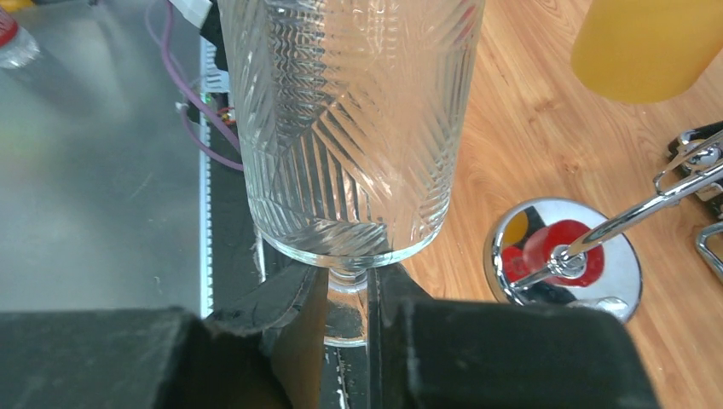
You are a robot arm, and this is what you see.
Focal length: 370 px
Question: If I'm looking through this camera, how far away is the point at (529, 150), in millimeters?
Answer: 432

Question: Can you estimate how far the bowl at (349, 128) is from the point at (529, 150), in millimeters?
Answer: 410

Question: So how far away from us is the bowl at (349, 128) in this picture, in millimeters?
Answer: 80

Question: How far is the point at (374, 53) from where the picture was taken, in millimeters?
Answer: 73

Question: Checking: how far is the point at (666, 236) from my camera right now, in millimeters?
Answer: 380

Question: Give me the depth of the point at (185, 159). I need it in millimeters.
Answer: 445

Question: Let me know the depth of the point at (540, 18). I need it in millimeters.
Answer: 527

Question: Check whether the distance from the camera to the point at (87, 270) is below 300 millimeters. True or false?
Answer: false

